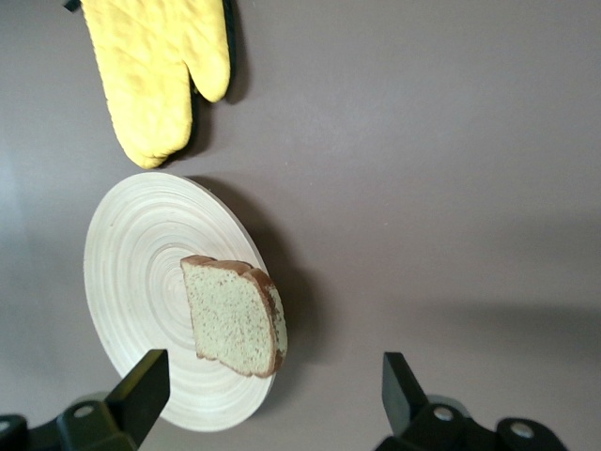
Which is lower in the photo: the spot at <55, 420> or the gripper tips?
the spot at <55, 420>
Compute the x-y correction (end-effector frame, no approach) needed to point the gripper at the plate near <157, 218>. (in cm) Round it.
15 centimeters to the left; 4 centimeters up
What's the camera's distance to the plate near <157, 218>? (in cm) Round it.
42 centimeters
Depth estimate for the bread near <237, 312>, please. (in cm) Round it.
34 centimeters
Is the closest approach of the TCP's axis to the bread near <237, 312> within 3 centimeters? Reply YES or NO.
NO
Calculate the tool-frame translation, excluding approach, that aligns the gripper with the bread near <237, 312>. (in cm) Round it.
5 centimeters to the left; 4 centimeters down
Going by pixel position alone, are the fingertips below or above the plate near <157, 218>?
below
